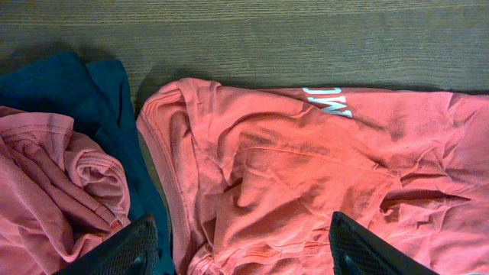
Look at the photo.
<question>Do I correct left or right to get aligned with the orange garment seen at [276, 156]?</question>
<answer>Right</answer>
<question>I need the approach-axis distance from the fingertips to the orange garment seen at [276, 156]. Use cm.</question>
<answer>Approx. 16.5 cm</answer>
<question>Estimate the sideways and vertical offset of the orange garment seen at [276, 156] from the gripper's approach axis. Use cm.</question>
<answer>Right by 3.4 cm; down by 6.6 cm</answer>
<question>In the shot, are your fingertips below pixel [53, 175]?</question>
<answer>Yes</answer>
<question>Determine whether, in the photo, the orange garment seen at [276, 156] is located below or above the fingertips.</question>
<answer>Above</answer>
